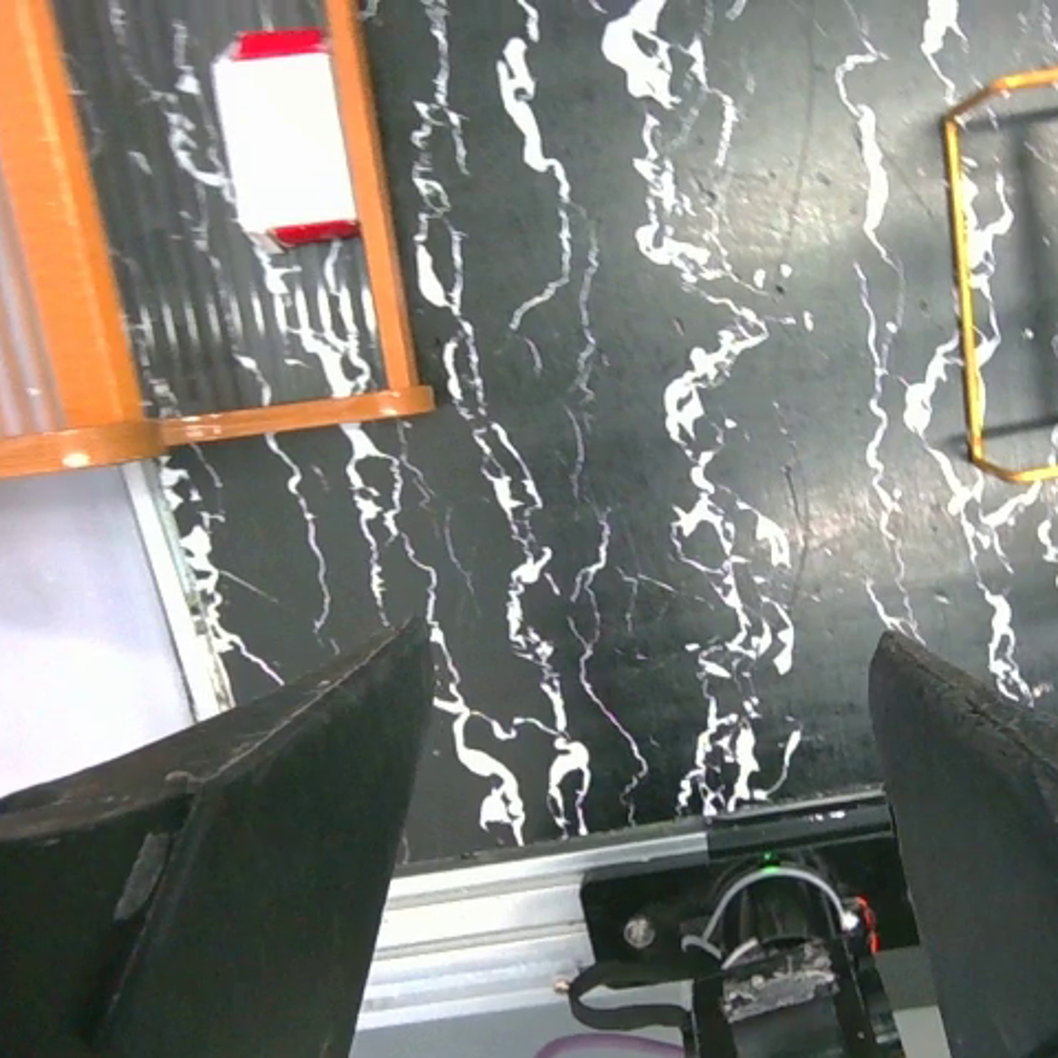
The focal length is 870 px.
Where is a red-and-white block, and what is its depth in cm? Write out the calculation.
Position in the image: (278, 100)
Opposite edges: (226, 148), (341, 129)
Apparent span = sqrt((341 - 226)^2 + (148 - 129)^2) = 117 px
Physical span: about 5.0 cm
Distance from the camera = focal length * physical span / apparent span = 870 * 5.0 / 117 = 37.2 cm
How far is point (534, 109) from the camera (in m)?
0.36
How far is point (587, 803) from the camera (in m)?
0.44
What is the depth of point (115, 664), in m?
0.42
